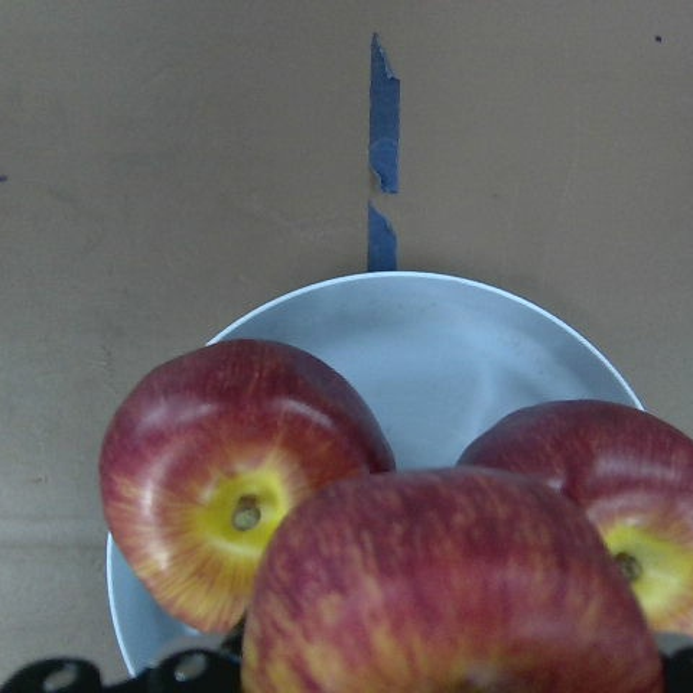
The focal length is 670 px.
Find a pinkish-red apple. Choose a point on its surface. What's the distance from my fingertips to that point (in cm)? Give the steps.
Where the fingertips would meet: at (410, 590), depth ≈ 16.0 cm
Pinkish-red apple: at (240, 426), depth ≈ 15.7 cm
Forward = object depth - fingertip depth = 15.7 - 16.0 = -0.3 cm
Right of the fingertips ≈ -4.0 cm
Down from the fingertips ≈ -4.0 cm
Total distance = √(forward² + right² + down²) = √((-0.3)² + (-4.0)² + (-4.0)²) = 5.7 cm
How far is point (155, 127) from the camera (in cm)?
22.3
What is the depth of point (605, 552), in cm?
11.2
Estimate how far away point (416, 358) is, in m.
0.223
